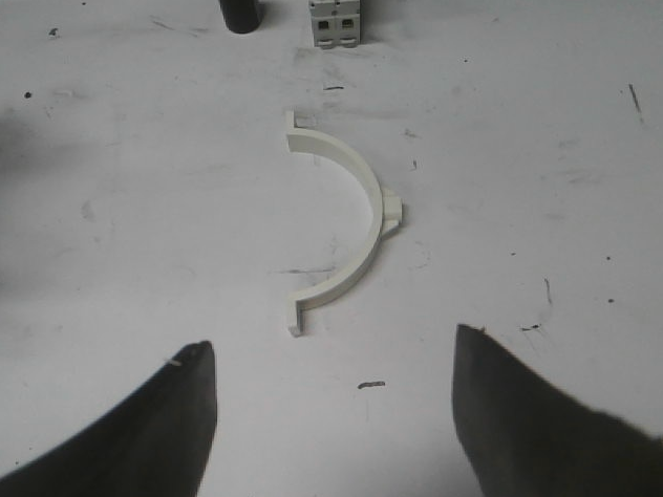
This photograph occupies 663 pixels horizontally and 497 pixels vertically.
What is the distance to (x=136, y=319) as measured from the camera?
12.50 inches

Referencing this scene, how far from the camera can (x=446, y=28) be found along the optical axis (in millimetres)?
397

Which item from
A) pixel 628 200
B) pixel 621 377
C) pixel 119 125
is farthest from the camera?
pixel 119 125

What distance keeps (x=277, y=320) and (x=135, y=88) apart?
216 millimetres

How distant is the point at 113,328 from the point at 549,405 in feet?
0.942

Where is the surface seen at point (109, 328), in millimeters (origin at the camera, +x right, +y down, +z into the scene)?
(-135, 49, 316)

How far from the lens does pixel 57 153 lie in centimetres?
37.0

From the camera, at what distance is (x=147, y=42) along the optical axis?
1.342 feet

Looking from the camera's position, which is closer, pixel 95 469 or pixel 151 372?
pixel 95 469

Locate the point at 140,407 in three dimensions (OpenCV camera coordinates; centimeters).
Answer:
(-3.1, 2.6, 8.6)

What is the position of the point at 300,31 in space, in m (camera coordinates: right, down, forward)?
(-0.024, -0.170, 0.404)

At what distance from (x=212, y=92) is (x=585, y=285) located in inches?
11.30

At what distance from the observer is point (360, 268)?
1.009 ft

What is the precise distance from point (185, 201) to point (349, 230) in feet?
0.373

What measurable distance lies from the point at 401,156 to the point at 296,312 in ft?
0.441

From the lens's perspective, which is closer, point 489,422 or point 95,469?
point 95,469

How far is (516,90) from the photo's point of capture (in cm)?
37.0

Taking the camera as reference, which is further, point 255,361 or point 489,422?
point 255,361

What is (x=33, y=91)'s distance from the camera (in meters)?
0.395

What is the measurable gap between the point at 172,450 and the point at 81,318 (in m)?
0.263

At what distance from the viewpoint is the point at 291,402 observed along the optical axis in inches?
11.53

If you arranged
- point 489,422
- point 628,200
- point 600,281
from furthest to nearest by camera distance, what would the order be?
1. point 628,200
2. point 600,281
3. point 489,422

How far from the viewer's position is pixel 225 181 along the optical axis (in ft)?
1.160
